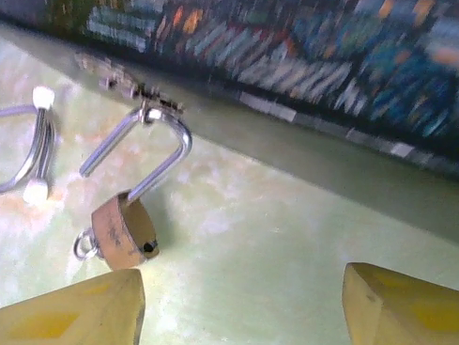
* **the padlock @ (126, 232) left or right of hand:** Left.
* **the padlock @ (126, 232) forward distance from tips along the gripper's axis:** 4.9 centimeters.
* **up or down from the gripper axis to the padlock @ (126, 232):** Down.
